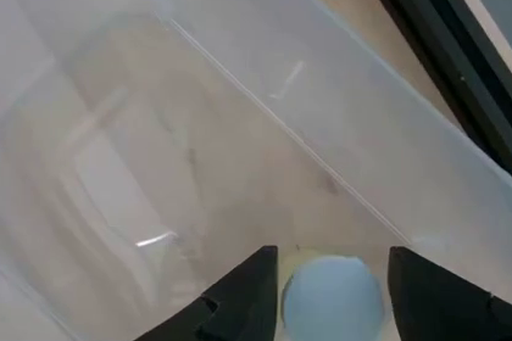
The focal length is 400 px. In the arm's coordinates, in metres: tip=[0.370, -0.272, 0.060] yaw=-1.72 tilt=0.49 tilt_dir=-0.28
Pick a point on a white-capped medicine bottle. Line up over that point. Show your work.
White-capped medicine bottle: pixel (332, 309)
Where the gripper would land: (340, 261)
Gap right in the image ≈ -0.004 m
Gap up in the image ≈ -0.011 m
Image right, in the arm's axes = (cos(yaw), sin(yaw)) = (cos(-1.72), sin(-1.72)) = (-0.149, -0.989)
Image up, in the arm's axes = (-sin(yaw), cos(yaw)) = (0.989, -0.149)
Move = gap right × image right + gap up × image up = -0.004 × (-0.149, -0.989) + (-0.011) × (0.989, -0.149) = (-0.010, 0.006) m
Goal = tip + move = (0.370, -0.272) + (-0.010, 0.006) = (0.360, -0.266) m
Length of the move = √((-0.010)² + 0.006²) = 0.012 m
Lined up before the move (within 0.02 m)? 0.012 < 0.02, so yes
